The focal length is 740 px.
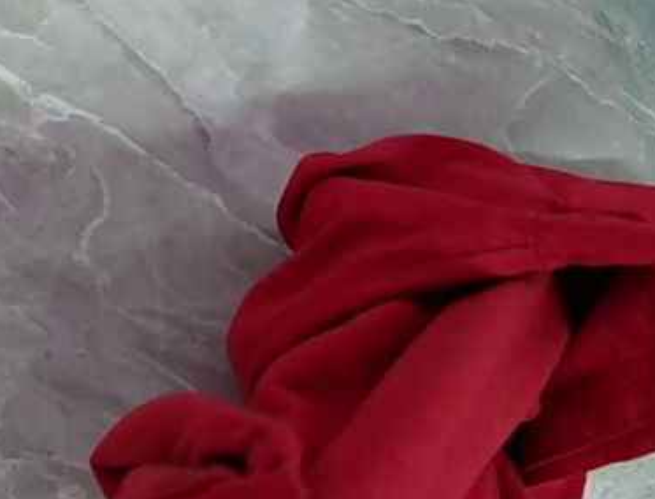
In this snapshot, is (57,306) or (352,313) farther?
(57,306)

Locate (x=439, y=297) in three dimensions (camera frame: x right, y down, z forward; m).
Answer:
(0.033, 0.014, 0.217)

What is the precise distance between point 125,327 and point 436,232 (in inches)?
4.83

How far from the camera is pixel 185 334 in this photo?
0.278 meters

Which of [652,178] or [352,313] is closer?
[352,313]

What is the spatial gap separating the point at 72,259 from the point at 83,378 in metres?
0.046

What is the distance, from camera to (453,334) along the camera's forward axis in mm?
194

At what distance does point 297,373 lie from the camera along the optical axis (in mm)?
206

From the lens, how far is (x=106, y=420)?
255 mm

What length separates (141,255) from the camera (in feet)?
0.922

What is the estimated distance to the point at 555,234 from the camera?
214 millimetres

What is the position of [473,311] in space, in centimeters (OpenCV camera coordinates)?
(4.0, 1.7, 20.2)

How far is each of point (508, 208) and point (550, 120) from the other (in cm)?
20.4

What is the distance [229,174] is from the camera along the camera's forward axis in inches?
12.13

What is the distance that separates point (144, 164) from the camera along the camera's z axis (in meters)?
0.294

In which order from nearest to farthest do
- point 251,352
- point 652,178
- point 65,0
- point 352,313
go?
1. point 352,313
2. point 251,352
3. point 65,0
4. point 652,178

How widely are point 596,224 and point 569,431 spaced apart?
2.81 inches

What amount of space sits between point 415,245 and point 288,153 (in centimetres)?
11.9

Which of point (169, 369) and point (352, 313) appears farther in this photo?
point (169, 369)

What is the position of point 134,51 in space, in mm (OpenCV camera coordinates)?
(-83, -88, 309)

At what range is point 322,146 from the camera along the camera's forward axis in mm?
332

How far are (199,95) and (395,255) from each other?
0.139m

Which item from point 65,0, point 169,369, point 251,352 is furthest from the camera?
point 65,0
